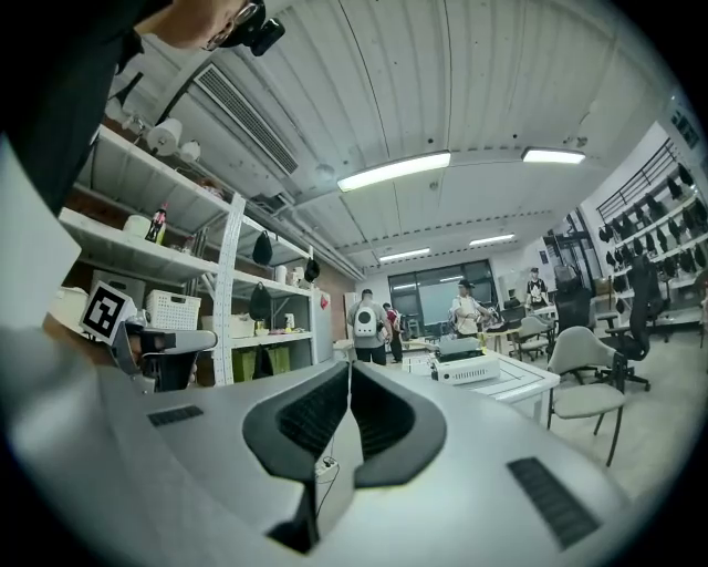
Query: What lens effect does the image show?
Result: strong fisheye distortion with dark corners
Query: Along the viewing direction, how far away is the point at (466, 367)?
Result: 0.53 m.
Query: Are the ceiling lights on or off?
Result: on
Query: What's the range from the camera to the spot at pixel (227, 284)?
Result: 0.86 m.
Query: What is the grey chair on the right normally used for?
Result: sitting on
